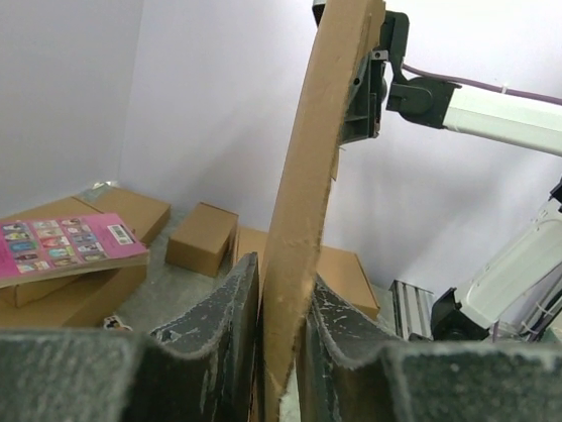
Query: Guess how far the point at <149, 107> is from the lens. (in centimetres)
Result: 89.1 cm.
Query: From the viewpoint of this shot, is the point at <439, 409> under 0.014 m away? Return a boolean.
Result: False
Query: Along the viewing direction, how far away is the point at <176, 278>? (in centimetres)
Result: 68.9 cm.
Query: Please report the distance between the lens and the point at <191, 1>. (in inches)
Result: 31.3 in.
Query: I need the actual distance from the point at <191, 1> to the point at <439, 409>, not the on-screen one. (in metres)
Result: 0.904 m.
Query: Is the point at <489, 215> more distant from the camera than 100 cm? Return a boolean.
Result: False
